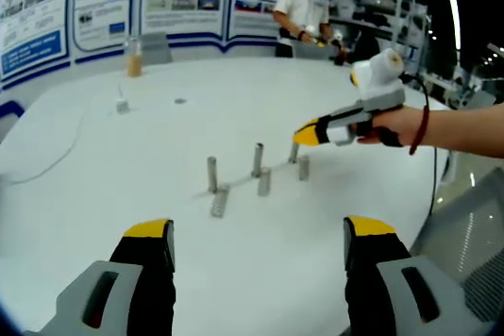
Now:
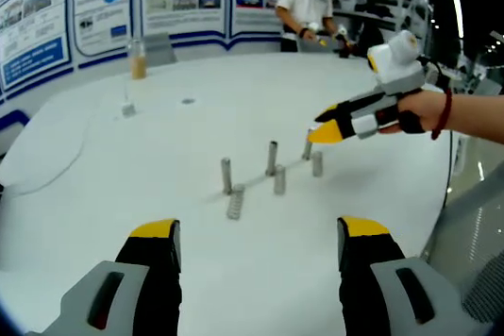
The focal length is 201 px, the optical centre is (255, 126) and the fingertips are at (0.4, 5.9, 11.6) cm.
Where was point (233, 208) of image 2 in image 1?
[217, 206]
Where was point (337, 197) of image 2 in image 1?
[324, 201]
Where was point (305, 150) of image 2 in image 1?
[291, 153]
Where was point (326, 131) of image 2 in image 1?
[304, 137]
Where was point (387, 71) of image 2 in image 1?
[367, 88]
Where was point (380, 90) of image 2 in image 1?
[360, 105]
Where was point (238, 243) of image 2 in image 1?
[221, 240]
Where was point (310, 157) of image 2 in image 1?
[297, 160]
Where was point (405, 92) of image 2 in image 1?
[383, 109]
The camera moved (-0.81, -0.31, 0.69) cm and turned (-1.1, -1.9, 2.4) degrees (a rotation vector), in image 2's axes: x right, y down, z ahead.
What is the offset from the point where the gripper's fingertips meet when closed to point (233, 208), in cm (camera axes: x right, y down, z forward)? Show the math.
In image 1: (217, 206)
Lens distortion: small
Corrected for the turn = (217, 206) rotated by (1.1, 1.9, -2.4) degrees = (227, 203)
Parallax in x = 227 - 233 = -6 px, too small to triangulate
Depth by eye: about 24.0 cm
Right of the camera: about -2.8 cm
Down from the camera: about 10.5 cm
Offset = (right, down, depth) - fingertips = (-2.8, 10.5, 24.0) - (0.4, 5.9, 11.6) = (-3.2, 4.6, 12.4) cm
Between the fingers? no
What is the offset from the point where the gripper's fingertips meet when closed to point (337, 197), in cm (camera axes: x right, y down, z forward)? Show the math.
In image 1: (324, 201)
Lens distortion: too large to triangulate
Depth by eye: about 26.1 cm
Right of the camera: about 11.8 cm
Down from the camera: about 10.3 cm
Offset = (right, down, depth) - fingertips = (11.8, 10.3, 26.1) - (0.4, 5.9, 11.6) = (11.4, 4.4, 14.5) cm
Between the fingers? no
